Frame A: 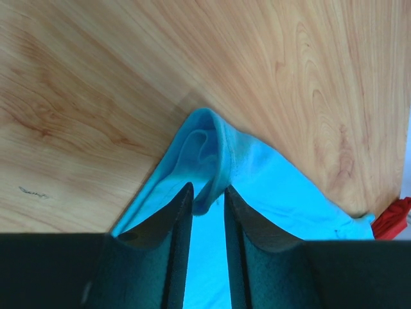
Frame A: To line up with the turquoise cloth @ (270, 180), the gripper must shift right.
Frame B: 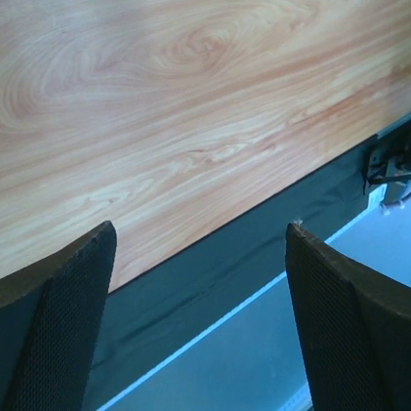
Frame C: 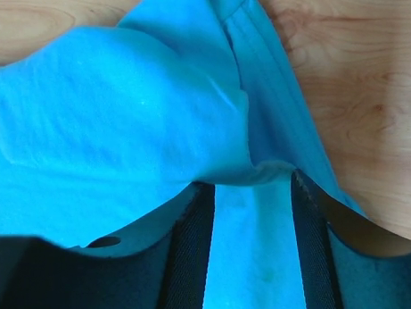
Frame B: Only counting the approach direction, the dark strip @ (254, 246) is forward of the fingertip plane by 5 inches.
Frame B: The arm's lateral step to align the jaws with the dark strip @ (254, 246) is 2 inches to the right.
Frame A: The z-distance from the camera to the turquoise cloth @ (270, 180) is 9 inches.
